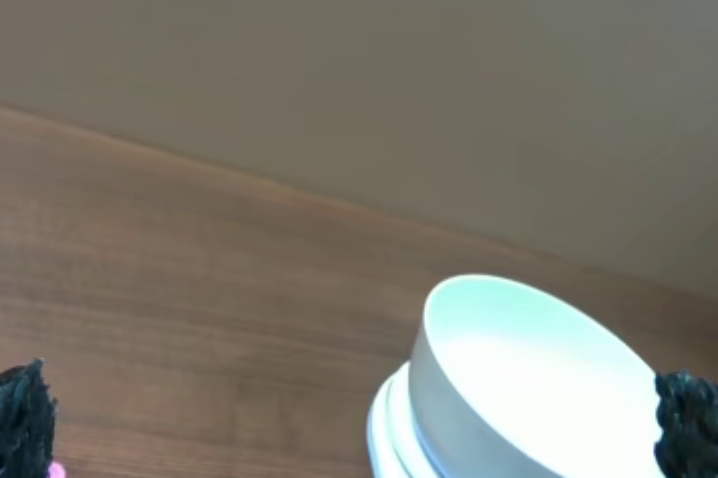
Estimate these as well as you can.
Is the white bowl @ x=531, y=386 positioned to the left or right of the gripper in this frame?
right
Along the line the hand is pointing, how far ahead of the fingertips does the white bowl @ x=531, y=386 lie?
25.9 centimeters
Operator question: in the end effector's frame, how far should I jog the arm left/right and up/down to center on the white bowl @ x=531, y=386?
10.9 centimeters right, then 24.6 centimeters down
